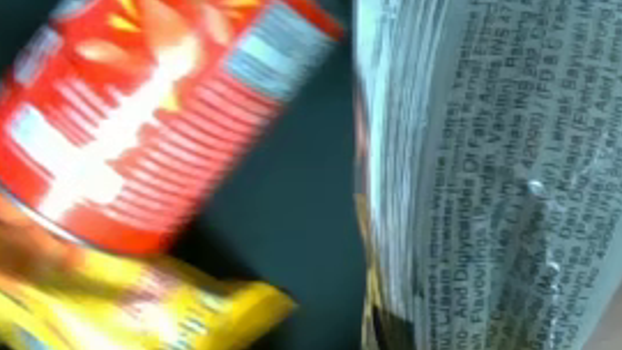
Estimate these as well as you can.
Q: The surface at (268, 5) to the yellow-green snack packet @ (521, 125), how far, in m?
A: Best guess: 0.140m.
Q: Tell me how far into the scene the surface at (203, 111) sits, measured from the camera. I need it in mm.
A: Somewhere near 216mm.
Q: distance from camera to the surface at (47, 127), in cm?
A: Around 21.8cm.
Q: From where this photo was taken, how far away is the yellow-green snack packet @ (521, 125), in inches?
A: I'd say 3.1in.
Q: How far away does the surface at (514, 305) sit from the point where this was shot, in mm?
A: 80mm, roughly.
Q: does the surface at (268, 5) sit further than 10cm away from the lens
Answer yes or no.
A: yes
